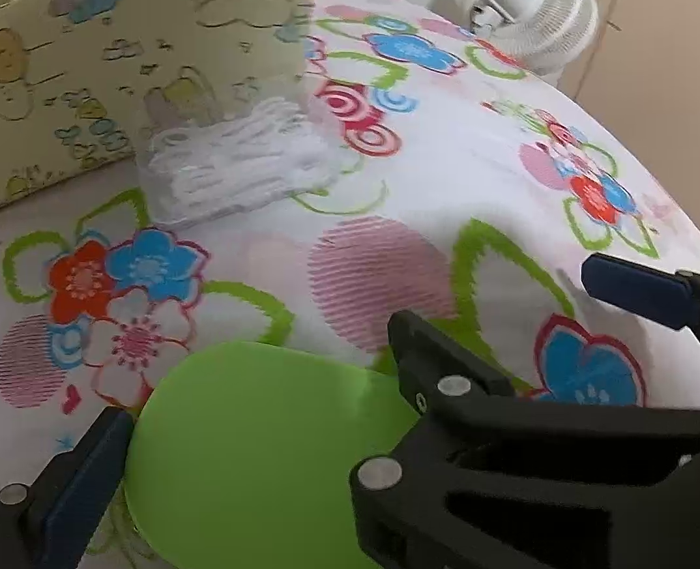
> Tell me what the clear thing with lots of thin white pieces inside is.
It is a transparent packet or case holding a bunch of thin white items.
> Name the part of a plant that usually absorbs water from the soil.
The roots
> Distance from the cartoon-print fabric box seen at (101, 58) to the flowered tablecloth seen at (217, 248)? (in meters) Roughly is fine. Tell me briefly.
Straight line: 0.09 m.
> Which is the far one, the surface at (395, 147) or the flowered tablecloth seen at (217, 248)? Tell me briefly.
the surface at (395, 147)
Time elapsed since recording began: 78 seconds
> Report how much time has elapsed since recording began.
78 seconds
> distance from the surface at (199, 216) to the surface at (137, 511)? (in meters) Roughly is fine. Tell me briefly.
0.11 m or so.
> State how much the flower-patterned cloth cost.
Can't tell from the photo.
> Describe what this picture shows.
A black robotic gripper is over a flat green rounded object on a colourful flower-patterned cloth, with a clear packet of white items and a pale yellow cartoon-print item behind it.
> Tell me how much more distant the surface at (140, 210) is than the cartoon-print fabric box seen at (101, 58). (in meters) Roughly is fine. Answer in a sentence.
That's about 0.03 m.
